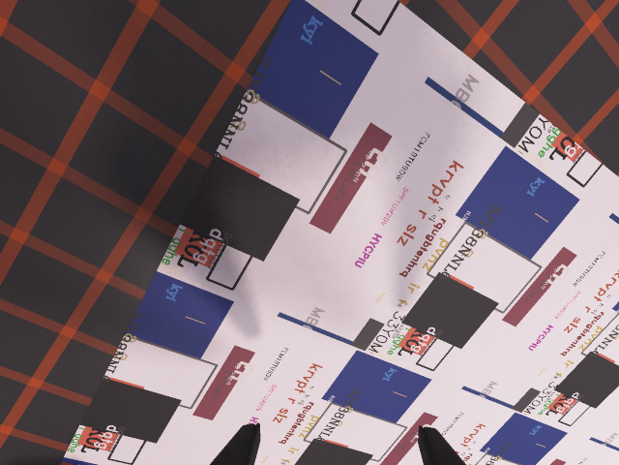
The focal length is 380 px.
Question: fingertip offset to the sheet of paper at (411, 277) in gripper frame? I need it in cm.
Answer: To get to the sheet of paper: 2.8 cm right, 4.3 cm up and 3.3 cm forward.

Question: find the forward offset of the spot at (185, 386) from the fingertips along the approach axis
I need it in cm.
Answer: 2.3 cm in the pointing direction.

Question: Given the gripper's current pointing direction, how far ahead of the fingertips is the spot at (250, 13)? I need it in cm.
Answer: It's 0.8 cm.

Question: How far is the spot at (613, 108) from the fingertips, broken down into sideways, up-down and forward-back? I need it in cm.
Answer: Go 9.5 cm right, 10.5 cm up and 3.5 cm forward.

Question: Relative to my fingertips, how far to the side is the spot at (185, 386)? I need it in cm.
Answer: About 6.1 cm left, I think.

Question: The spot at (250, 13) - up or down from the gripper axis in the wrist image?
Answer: Up in the wrist-cam view.

